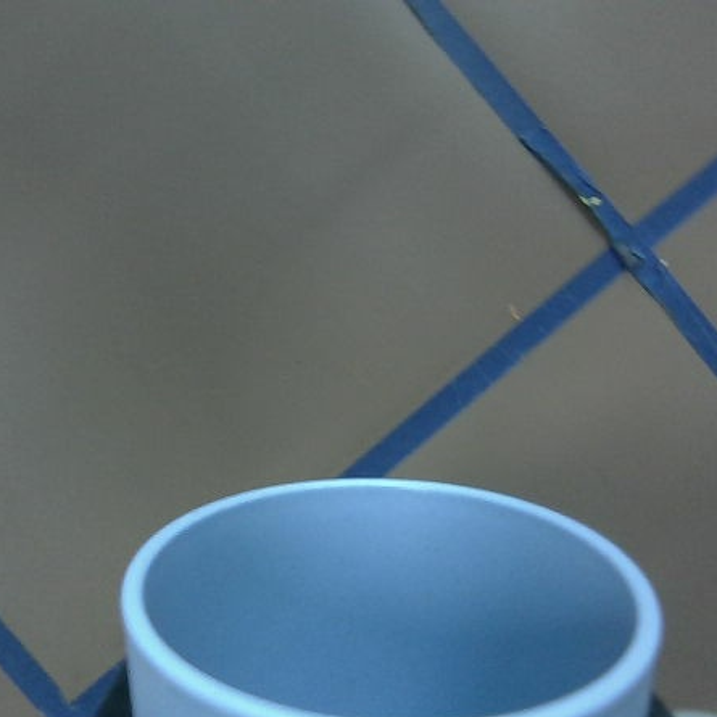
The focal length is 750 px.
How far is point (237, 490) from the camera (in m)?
0.243
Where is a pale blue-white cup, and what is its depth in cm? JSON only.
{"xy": [324, 627], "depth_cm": 15.2}
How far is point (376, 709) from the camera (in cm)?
15.3
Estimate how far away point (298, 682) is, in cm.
15.2
